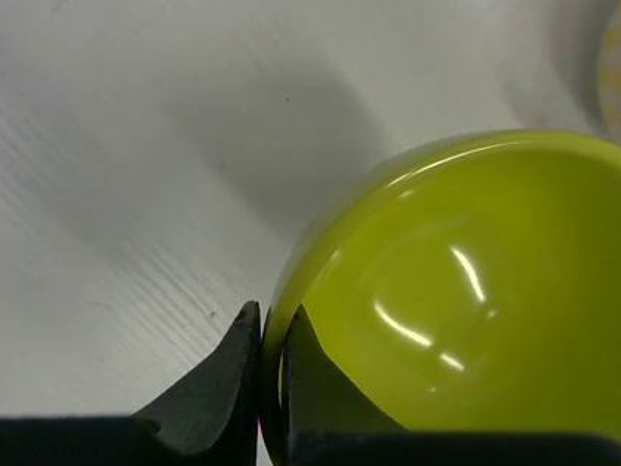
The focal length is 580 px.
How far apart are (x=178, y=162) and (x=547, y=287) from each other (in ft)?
0.446

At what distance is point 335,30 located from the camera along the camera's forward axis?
220 mm

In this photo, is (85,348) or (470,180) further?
(85,348)

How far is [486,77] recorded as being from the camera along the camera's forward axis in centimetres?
24.0

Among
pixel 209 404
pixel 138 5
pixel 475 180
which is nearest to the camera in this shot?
pixel 209 404

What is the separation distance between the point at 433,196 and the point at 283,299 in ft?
0.217

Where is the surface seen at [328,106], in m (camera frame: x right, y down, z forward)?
(0.007, -0.049, 0.227)

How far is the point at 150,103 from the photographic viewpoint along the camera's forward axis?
0.210m

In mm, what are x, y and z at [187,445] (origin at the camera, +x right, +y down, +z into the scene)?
(-14, 25, 66)

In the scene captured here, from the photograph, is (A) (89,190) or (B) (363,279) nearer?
(B) (363,279)

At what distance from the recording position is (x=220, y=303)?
0.237 meters

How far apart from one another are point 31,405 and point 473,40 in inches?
9.10

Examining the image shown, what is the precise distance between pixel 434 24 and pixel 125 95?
122 millimetres

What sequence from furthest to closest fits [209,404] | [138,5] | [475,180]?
[138,5] > [475,180] > [209,404]

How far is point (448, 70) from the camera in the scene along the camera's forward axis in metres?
0.235

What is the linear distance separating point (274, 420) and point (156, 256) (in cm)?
12.0

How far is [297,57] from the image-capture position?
219 millimetres

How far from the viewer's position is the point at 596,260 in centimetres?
15.7

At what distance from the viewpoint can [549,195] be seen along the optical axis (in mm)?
152

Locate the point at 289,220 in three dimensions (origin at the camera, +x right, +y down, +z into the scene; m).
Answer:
(-0.009, -0.005, 0.235)

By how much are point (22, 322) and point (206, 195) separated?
86 mm

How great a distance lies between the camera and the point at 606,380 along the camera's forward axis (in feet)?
0.516
